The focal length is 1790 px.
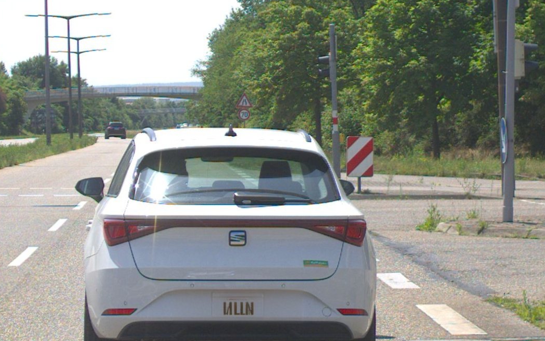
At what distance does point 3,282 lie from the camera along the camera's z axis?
1634cm

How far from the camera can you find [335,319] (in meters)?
9.63

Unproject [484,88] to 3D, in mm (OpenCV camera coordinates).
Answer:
(7065, -2690, 59601)

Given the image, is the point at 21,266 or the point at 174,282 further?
the point at 21,266

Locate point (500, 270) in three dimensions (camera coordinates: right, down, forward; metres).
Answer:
(2.25, 0.98, 17.65)

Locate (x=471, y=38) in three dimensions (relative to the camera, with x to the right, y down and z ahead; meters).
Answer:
(6.62, -4.37, 59.61)

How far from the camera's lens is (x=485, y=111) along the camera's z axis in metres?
64.5

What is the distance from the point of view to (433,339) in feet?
40.2

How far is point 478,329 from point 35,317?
3397 mm

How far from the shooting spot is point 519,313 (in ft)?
45.4

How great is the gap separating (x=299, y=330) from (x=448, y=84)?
50.6m

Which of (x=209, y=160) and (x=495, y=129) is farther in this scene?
(x=495, y=129)

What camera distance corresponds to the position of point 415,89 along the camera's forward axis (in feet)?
195

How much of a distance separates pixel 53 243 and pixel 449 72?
38.5 m

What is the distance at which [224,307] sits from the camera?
31.5 feet

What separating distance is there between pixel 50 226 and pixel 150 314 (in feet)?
50.4

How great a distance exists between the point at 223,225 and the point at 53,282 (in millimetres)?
7138

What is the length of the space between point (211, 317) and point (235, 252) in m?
0.37

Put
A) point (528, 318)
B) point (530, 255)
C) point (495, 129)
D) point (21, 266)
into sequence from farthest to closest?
1. point (495, 129)
2. point (530, 255)
3. point (21, 266)
4. point (528, 318)

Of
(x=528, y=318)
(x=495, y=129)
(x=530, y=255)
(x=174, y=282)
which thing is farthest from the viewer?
(x=495, y=129)

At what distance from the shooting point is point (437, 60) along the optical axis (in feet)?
192

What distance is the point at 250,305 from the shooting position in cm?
962
